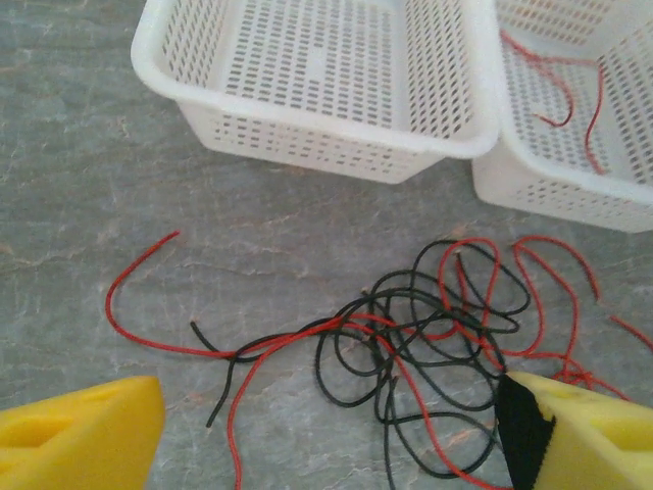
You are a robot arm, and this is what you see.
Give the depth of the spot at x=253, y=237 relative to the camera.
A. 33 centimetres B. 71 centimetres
A.
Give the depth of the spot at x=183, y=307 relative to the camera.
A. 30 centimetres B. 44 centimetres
A.
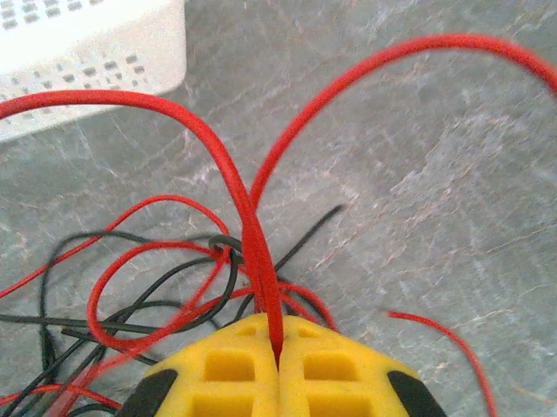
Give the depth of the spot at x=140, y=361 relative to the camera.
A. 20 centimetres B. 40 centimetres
A.
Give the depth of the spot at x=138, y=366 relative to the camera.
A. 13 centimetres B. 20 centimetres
B.
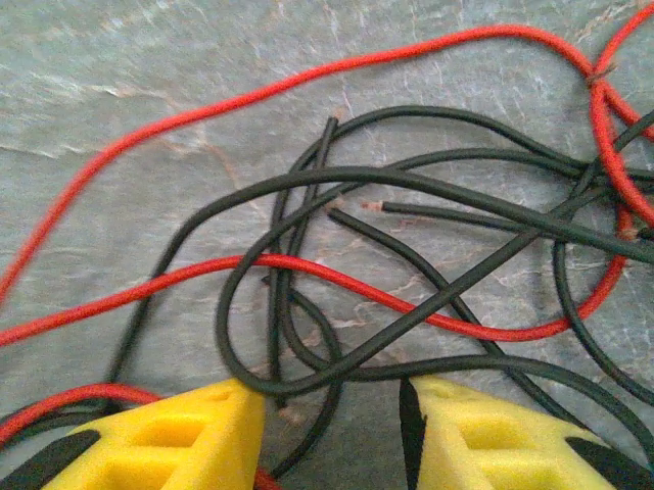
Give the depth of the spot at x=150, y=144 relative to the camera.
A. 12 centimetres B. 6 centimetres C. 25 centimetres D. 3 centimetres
A.
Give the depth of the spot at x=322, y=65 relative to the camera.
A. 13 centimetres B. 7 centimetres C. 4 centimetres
A.
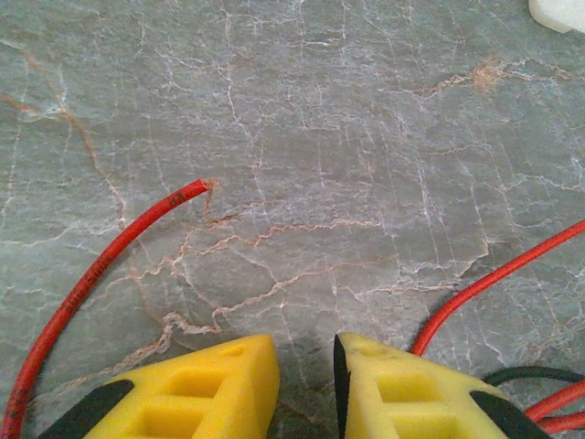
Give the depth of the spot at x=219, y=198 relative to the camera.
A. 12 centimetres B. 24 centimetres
A.
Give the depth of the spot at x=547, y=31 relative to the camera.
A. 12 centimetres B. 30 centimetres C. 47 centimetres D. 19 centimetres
D.
